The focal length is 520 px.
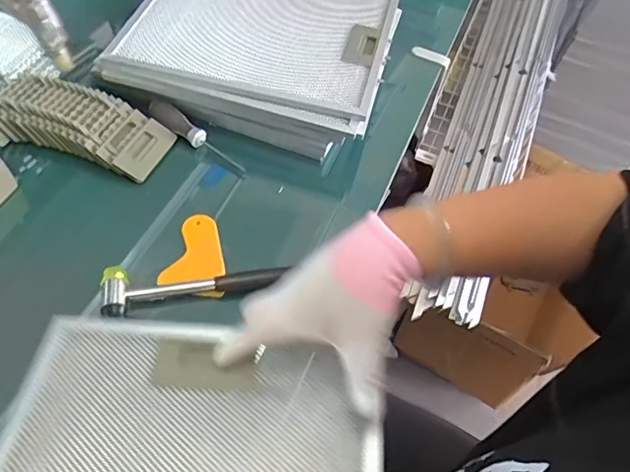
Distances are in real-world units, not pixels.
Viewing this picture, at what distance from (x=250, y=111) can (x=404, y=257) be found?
34.3 cm

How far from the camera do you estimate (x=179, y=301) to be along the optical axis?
21.12 inches

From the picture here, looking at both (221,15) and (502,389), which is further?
(502,389)

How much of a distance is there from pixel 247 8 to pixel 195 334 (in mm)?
567

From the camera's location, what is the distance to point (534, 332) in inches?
31.38

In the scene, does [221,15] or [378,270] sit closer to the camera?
[378,270]

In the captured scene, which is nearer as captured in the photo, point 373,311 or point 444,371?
point 373,311

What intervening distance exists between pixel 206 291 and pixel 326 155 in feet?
0.766

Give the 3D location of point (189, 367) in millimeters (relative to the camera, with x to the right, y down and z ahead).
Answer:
(-101, 106, 420)

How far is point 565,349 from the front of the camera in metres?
0.789

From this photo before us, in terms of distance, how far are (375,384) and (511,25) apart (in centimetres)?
126.4

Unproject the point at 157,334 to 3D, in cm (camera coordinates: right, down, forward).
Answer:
(-13.3, 8.3, 44.0)

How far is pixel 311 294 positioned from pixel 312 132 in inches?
11.47

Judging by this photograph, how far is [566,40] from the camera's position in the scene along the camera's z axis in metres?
1.334

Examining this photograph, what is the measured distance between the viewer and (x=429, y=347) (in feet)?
3.238

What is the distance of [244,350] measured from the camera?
1.354ft

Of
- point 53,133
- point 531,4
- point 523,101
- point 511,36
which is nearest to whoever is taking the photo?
point 53,133

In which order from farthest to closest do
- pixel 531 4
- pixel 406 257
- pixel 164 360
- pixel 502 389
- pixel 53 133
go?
pixel 531 4
pixel 502 389
pixel 53 133
pixel 164 360
pixel 406 257

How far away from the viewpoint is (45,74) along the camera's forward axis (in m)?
0.668

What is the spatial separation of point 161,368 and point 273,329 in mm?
99

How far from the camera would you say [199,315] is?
1.768ft

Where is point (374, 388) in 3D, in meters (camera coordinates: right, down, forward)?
(0.043, 0.111, 0.376)

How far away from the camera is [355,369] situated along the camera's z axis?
0.380 meters
